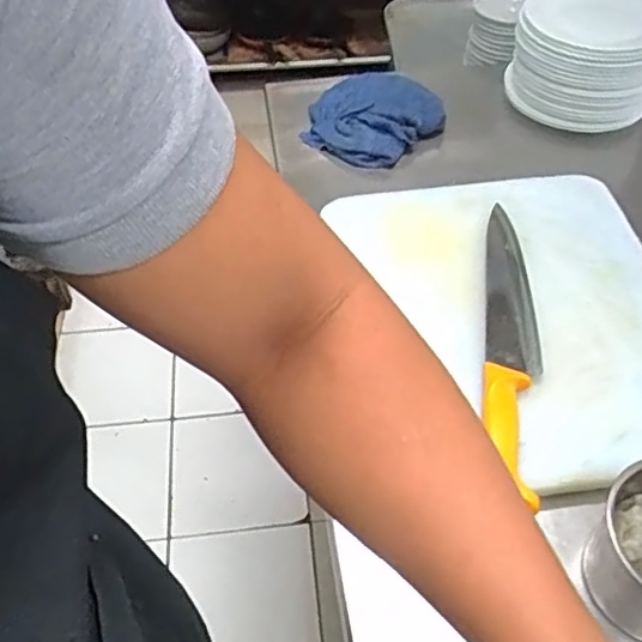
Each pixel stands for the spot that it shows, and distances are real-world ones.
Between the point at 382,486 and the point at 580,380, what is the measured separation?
368mm

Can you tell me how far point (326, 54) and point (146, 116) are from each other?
238.4 centimetres

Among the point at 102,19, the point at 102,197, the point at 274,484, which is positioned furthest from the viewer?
the point at 274,484

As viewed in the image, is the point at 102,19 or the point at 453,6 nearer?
the point at 102,19

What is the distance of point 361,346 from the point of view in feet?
1.050

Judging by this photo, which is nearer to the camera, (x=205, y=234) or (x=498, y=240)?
(x=205, y=234)

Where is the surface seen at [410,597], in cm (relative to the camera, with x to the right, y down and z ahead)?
(15.7, 48.6, 118.4)

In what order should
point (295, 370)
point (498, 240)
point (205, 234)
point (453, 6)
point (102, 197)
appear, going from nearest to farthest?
point (102, 197) → point (205, 234) → point (295, 370) → point (498, 240) → point (453, 6)

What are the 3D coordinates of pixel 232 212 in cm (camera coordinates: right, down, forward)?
(-3.5, -4.3, 27.1)

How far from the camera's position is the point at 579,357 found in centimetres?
63.3

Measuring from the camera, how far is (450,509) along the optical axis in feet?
1.050

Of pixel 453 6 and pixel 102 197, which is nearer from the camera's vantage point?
pixel 102 197

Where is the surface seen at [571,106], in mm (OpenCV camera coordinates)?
(323, -276, 884)

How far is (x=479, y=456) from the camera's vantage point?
33.6 centimetres

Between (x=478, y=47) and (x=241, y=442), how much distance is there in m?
0.953

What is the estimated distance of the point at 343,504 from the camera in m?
0.346

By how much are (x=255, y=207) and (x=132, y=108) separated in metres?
0.074

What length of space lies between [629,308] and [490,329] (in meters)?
0.140

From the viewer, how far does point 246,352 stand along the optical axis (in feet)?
1.034

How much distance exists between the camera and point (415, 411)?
317mm

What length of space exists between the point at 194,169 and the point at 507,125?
2.802 feet

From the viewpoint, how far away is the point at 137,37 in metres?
0.218

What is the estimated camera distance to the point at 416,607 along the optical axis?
1.170m
